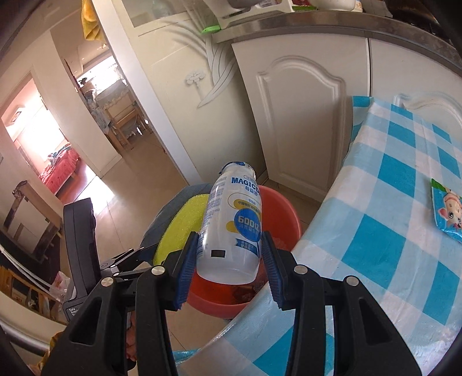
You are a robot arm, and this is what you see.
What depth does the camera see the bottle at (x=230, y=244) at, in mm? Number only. 99
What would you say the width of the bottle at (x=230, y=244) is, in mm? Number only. 39
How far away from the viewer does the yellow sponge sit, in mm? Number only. 218
